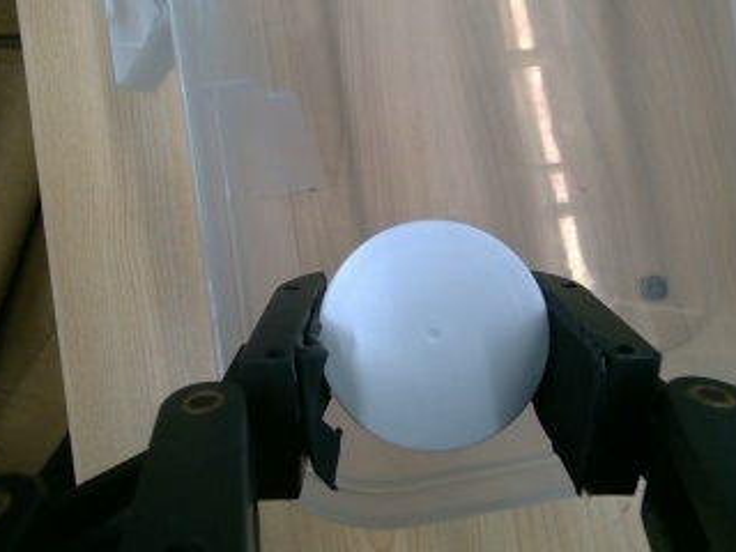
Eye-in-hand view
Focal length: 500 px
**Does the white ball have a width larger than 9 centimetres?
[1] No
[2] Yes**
1

